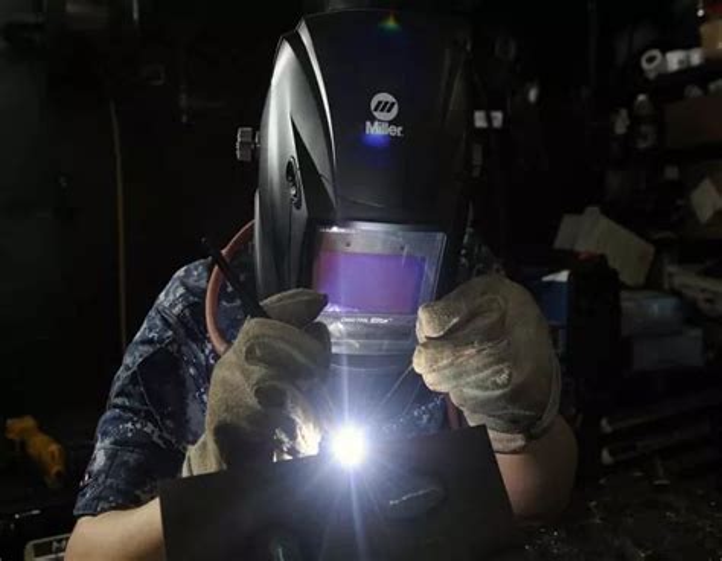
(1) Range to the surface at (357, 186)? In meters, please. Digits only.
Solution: 1.00
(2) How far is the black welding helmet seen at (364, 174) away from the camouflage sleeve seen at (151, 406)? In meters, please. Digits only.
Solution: 0.31
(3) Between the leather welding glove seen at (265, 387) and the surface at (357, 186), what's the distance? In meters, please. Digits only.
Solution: 0.19
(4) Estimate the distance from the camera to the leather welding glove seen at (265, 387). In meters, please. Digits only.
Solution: 0.94
